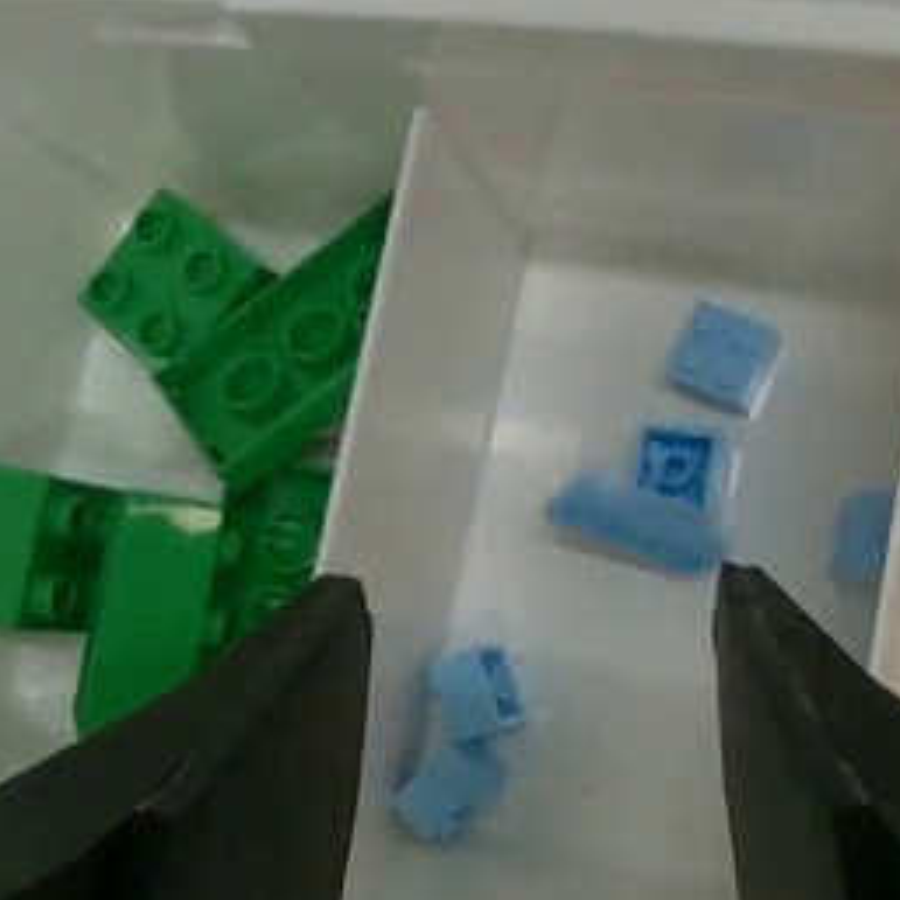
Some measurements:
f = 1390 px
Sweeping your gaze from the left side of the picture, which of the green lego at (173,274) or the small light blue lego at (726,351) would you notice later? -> the small light blue lego
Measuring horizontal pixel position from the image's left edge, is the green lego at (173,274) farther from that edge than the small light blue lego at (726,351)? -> no
